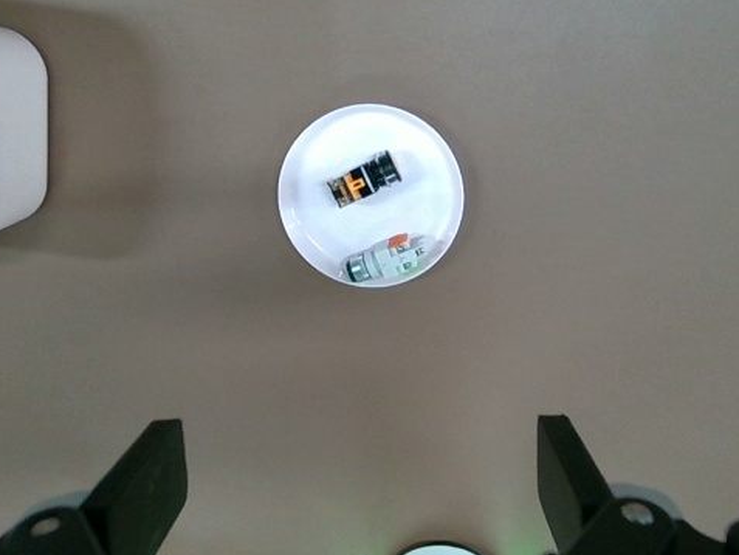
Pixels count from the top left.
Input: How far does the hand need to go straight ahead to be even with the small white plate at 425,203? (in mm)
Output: 440
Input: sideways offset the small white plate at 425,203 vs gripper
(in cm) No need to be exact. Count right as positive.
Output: 4
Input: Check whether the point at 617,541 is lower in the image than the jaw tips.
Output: yes
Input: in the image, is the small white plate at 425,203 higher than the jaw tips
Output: yes
